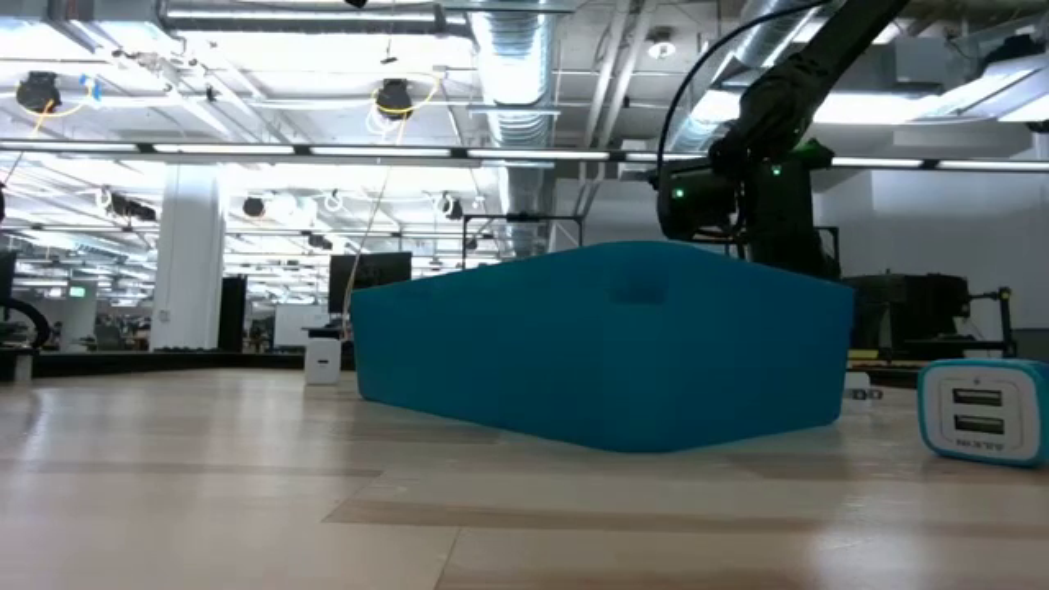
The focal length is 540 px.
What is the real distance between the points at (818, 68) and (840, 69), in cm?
3.0
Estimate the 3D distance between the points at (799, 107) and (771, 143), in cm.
3.7
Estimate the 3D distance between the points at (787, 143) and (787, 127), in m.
0.035
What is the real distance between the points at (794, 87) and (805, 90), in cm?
1.0
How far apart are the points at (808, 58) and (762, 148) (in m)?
0.080
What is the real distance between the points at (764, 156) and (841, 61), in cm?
9.6
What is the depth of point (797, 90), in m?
0.454
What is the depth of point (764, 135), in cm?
46.5
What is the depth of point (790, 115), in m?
0.454
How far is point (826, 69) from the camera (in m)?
0.454
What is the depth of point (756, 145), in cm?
49.0
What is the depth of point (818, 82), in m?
0.448
